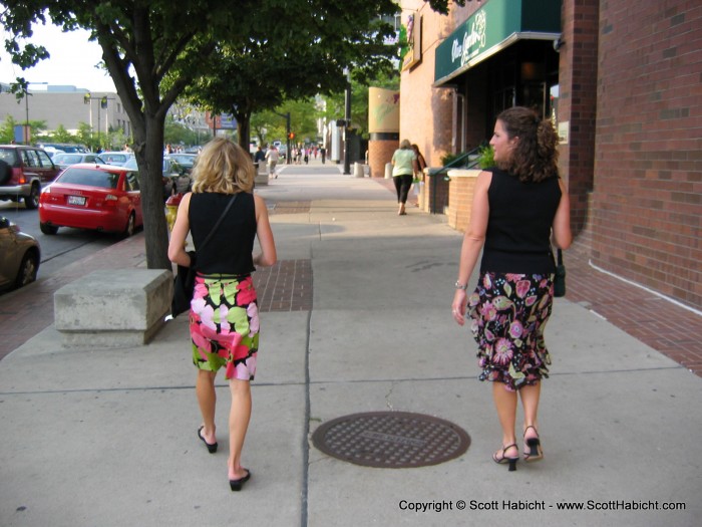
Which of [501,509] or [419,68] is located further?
[419,68]

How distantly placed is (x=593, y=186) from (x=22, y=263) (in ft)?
25.3

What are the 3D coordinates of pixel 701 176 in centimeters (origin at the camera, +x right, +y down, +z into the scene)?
(321, -80, 697)

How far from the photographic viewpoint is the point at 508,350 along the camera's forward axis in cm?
384

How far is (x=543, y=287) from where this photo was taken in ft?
12.4

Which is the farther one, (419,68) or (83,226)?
(419,68)

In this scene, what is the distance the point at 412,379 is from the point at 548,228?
1997 mm

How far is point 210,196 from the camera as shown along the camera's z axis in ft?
12.3

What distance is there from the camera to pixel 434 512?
11.7ft

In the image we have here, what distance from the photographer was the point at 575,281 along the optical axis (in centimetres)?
869

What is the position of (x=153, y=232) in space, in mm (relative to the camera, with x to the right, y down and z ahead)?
(-2074, -327, 8016)

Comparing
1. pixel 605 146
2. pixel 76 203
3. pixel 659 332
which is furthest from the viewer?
pixel 76 203

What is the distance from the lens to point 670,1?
7629mm

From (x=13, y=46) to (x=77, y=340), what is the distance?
15.2 feet

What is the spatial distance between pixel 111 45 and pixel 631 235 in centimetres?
598

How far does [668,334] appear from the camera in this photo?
638 cm

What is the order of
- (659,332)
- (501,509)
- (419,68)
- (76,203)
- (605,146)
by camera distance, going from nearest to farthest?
(501,509) → (659,332) → (605,146) → (76,203) → (419,68)

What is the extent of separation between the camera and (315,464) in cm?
409

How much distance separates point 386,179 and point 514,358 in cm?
3179

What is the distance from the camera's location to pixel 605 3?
9.24 m

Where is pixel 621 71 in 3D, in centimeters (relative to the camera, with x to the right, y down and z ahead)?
(309, -219, 870)

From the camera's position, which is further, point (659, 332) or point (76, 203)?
point (76, 203)

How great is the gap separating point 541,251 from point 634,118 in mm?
5290
